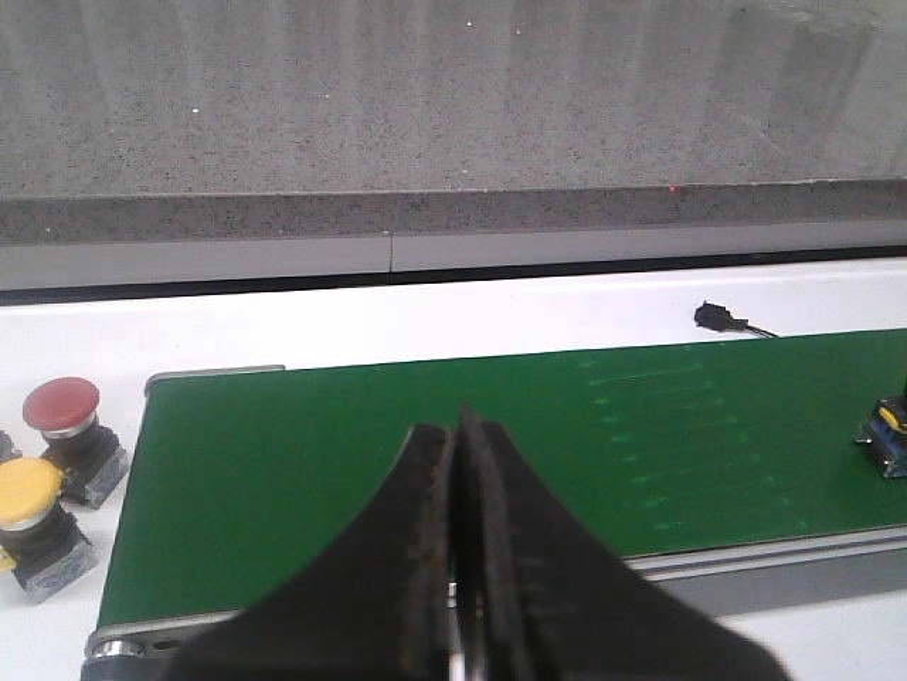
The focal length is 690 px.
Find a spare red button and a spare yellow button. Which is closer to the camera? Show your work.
Spare red button: pixel (64, 427), depth ≈ 37.8 cm
Spare yellow button: pixel (29, 508), depth ≈ 33.5 cm
Comparison: 33.5 < 37.8
Closer to the camera: spare yellow button
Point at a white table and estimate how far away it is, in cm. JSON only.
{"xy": [427, 319], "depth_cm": 57.7}
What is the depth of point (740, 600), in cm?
38.3
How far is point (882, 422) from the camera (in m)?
0.388
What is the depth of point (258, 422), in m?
0.391
